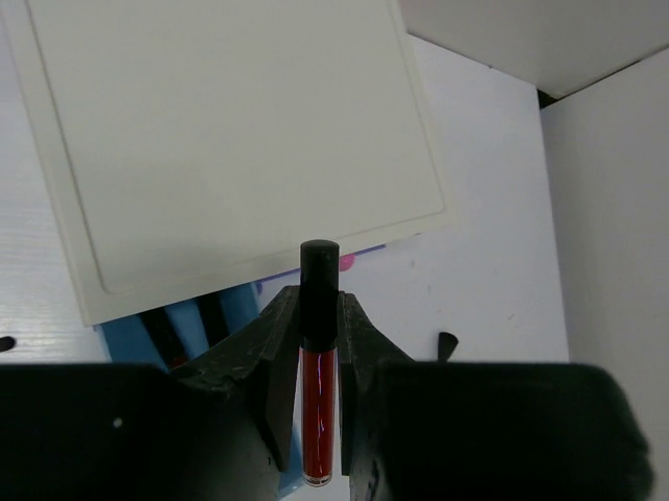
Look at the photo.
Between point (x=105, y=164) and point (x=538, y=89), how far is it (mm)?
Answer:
Somewhere around 747 millimeters.
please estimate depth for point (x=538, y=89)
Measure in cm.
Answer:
I'd estimate 71.3 centimeters.
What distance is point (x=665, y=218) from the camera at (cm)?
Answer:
Around 54.8 centimeters.
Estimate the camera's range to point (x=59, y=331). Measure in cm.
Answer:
Roughly 29.2 centimeters.
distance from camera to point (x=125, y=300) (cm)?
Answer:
Depth: 17.4 centimeters.
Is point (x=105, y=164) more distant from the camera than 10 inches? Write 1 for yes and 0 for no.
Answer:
0
